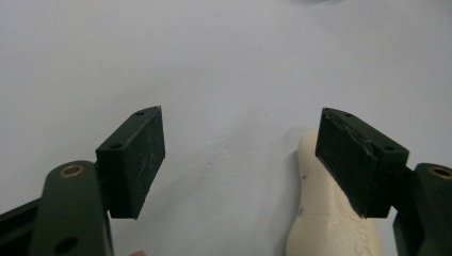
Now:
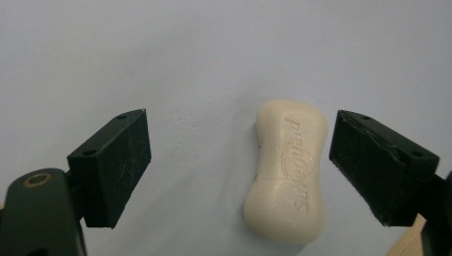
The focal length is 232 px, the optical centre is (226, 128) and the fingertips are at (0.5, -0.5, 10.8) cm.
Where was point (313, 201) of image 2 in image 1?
[375, 247]
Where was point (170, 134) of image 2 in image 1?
[200, 154]
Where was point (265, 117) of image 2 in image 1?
[310, 146]
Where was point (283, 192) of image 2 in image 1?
[340, 231]
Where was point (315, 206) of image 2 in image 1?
[376, 253]
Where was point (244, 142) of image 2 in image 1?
[282, 172]
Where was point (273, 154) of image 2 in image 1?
[324, 184]
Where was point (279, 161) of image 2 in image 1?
[332, 194]
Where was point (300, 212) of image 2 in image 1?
out of view
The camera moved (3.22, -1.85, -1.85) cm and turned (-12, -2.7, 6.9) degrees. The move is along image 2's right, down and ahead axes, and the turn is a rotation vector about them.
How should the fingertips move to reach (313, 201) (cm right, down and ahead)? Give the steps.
Match in image 1: (375, 247)
Lens distortion: small
Corrected for the turn = (375, 247) rotated by (12, 2.7, -6.9) degrees = (389, 176)
Disparity in x = 389 - 313 = 76 px
Pixels from centre = 389 - 226 = 163 px
Depth = (focal length · move right - pixels from centre · move ahead) / disparity = (232 · 3.22 - 163 · (-1.85)) / 76 = (747.04 - (-301.55)) / 76 = 1048.59 / 76 = 13.8 cm
Right of the camera = (x - centre x) · depth / focal length = (313 - 226) · 13.8 / 232 = 5.2 cm
Down from the camera = (y - centre y) · depth / focal length = (201 - 128) · 13.8 / 232 = 4.3 cm
From the fingertips = (right, down, depth) - fingertips = (5.2, 4.3, 13.8) - (0.5, -0.5, 10.8) = (4.7, 4.8, 3.0) cm
Between the fingers? no
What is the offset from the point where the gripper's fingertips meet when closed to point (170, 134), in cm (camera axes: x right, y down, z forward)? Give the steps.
Match in image 1: (200, 154)
Lens distortion: small
Corrected for the turn = (200, 154) rotated by (12, 2.7, -6.9) degrees = (211, 108)
Disparity in x = 211 - 170 = 41 px
Pixels from centre = 211 - 226 = -15 px
Depth = (focal length · move right - pixels from centre · move ahead) / disparity = (232 · 3.22 - (-15) · (-1.85)) / 41 = (747.04 - 27.75) / 41 = 719.29 / 41 = 17.5 cm
Right of the camera = (x - centre x) · depth / focal length = (170 - 226) · 17.5 / 232 = -4.2 cm
Down from the camera = (y - centre y) · depth / focal length = (134 - 128) · 17.5 / 232 = 0.5 cm
From the fingertips = (right, down, depth) - fingertips = (-4.2, 0.5, 17.5) - (0.5, -0.5, 10.8) = (-4.7, 1.0, 6.7) cm
Between the fingers? no
